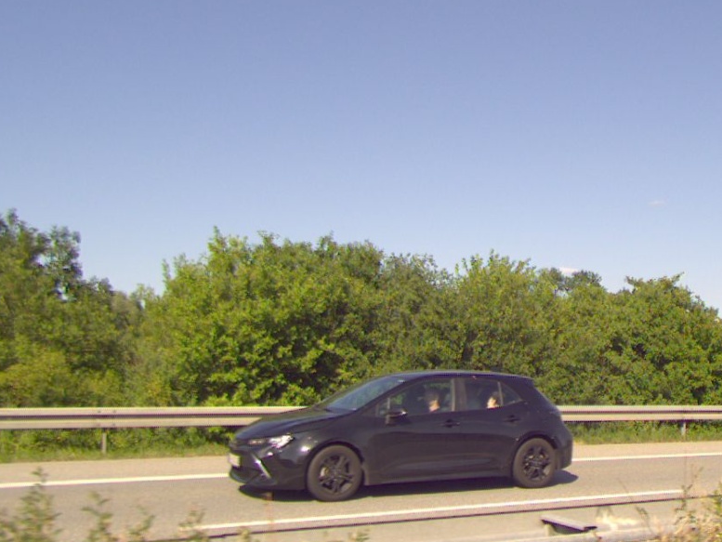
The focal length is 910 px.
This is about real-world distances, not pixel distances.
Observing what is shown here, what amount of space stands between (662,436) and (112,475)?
7.18 meters

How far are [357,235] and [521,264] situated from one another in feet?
14.6

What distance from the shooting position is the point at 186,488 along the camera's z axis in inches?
429

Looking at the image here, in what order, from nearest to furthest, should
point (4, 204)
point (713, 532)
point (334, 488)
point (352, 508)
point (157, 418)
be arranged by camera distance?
point (713, 532)
point (352, 508)
point (334, 488)
point (157, 418)
point (4, 204)

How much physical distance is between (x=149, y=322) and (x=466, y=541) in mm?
18556

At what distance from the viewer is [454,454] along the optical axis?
35.4 feet

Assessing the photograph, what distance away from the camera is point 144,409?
15.4 metres

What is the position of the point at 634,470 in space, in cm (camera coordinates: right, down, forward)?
(367, 258, 1181)

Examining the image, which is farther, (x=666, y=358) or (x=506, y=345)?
(x=666, y=358)

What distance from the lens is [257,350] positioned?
1899 cm

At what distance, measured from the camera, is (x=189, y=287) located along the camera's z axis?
2063cm

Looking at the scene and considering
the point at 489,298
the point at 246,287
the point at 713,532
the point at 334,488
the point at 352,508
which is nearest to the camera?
the point at 713,532

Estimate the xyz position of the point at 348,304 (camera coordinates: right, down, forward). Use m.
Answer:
(-0.21, 0.73, 20.68)

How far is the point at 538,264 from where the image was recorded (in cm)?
2379

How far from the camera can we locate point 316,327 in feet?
67.5

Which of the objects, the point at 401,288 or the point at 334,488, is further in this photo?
the point at 401,288

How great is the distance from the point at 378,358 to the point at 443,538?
15.7 meters

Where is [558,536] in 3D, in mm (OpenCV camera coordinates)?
(1027, 1331, 4606)

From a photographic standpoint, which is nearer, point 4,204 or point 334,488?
point 334,488

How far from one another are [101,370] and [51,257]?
46.2 ft

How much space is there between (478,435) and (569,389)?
1769mm

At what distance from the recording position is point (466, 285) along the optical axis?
73.2 ft

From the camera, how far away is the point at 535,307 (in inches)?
903
